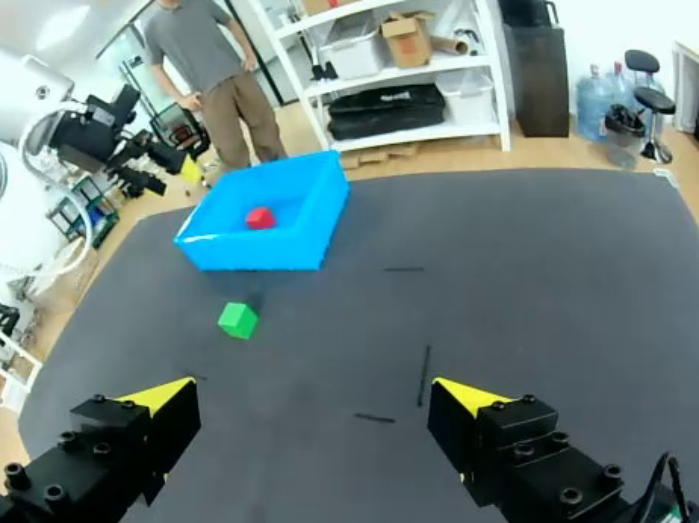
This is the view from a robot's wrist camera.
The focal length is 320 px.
- Is the breadth of the green cube smaller than 1 in?
(A) Yes
(B) No
- (B)
- How far away does the box sit from the point where this was shot?
(A) 31.7 in
(B) 47.3 in
(C) 14.2 in
(D) 21.3 in
- (C)
- Estimate the distance that separates the green cube near (235, 319) and the box near (304, 239).
(A) 33.4 in
(B) 17.5 in
(C) 9.1 in
(D) 4.8 in
- (D)
- Compute the depth of the green cube in camera coordinates.
(A) 13.9 in
(B) 6.9 in
- (A)
